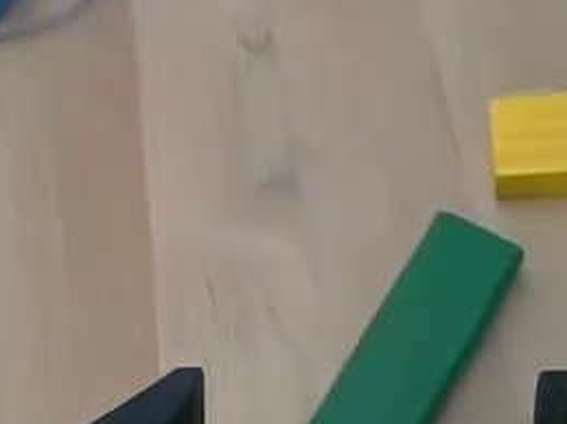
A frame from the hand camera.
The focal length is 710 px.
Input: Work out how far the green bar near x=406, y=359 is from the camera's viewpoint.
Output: Around 16.8 centimeters.
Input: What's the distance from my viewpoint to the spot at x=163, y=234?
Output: Depth: 21.4 centimeters.
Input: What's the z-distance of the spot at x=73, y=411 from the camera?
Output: About 19.8 centimeters from the camera.
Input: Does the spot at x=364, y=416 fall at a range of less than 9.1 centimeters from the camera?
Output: Nope.
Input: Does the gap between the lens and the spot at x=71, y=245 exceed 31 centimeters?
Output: Nope.
